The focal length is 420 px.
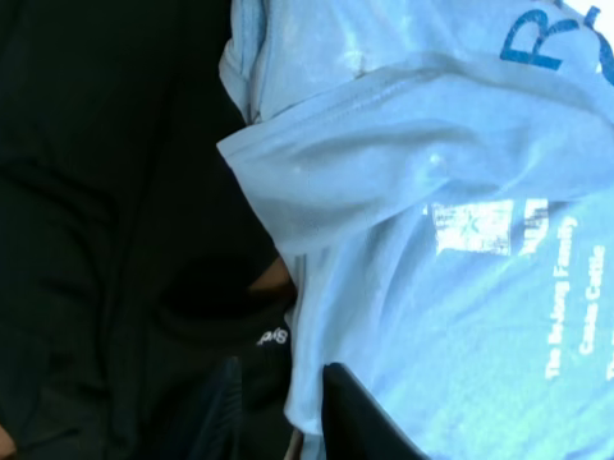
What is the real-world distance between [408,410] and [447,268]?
0.368 ft

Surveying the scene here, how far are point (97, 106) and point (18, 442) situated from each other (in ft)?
0.858

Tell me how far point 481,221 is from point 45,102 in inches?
10.50

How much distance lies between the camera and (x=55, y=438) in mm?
288

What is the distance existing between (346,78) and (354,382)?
17.7 centimetres

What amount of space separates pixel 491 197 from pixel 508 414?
0.166 metres

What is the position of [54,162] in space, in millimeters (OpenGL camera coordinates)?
(-150, 40, -238)

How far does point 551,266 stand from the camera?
0.267 m

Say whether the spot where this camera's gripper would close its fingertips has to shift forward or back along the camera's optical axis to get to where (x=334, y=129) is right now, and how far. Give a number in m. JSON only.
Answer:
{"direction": "forward", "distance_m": 0.127}

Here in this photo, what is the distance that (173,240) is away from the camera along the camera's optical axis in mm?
249

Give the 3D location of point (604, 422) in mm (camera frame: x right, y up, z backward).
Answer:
(209, -136, -302)

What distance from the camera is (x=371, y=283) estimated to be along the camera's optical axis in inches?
10.05

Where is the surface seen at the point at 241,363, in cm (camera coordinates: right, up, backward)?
(-4.2, -8.5, -26.1)

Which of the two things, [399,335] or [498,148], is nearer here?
[498,148]

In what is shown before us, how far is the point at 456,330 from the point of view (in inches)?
11.09

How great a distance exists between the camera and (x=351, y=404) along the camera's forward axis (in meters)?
0.071

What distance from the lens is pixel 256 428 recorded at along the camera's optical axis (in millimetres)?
284

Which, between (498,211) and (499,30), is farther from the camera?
(498,211)

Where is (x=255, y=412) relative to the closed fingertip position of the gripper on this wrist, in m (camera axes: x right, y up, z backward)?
(-0.029, -0.090, -0.184)

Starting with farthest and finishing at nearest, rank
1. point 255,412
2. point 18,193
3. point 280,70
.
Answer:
1. point 255,412
2. point 18,193
3. point 280,70

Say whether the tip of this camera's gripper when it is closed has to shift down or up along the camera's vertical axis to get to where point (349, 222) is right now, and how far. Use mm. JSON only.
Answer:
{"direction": "up", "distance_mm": 38}

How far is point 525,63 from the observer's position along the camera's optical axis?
0.748 ft

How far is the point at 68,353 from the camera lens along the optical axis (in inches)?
10.30

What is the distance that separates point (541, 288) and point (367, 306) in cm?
11.3

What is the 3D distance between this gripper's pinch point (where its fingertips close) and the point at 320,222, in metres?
0.146

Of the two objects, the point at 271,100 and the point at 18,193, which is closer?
the point at 271,100

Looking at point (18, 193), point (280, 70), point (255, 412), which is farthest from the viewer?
point (255, 412)
